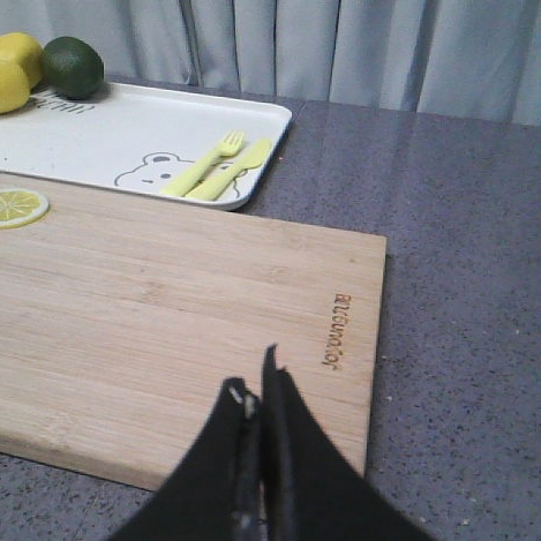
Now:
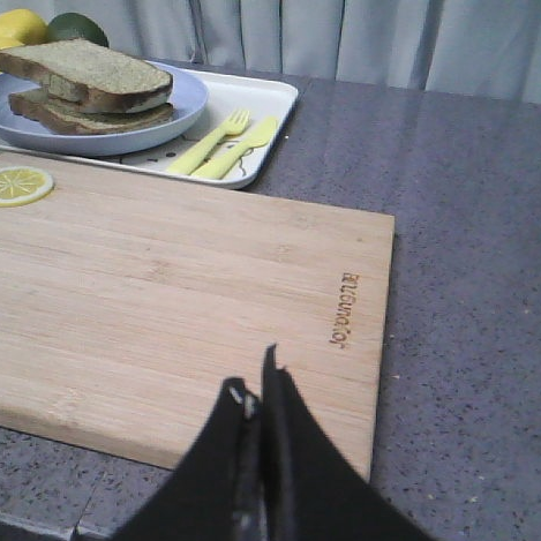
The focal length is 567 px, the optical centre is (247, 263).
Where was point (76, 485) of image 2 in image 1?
[68, 509]
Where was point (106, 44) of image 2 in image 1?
[101, 67]
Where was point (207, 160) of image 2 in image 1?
[201, 182]
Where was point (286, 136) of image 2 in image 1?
[280, 157]
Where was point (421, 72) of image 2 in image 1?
[413, 94]
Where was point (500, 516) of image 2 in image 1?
[491, 539]
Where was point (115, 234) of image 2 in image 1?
[110, 256]
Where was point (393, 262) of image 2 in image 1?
[386, 283]
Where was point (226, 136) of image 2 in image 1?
[221, 157]
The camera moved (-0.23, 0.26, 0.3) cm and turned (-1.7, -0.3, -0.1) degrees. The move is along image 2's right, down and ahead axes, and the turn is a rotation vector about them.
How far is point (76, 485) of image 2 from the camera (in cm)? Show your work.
Same point in image 1: (68, 509)
Lens distortion: small
Without the rotation = (68, 509) rotated by (1.7, 0.3, 0.1) degrees = (73, 489)
Parallax in y = 489 - 485 = 4 px, too small to triangulate
Depth ≈ 25.7 cm
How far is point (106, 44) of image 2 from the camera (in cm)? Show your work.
Same point in image 1: (101, 67)
Lens distortion: small
Without the rotation = (101, 67) rotated by (1.7, 0.3, 0.1) degrees = (103, 48)
Parallax in y = 48 - 44 = 4 px, too small to triangulate
Depth ≈ 68.2 cm
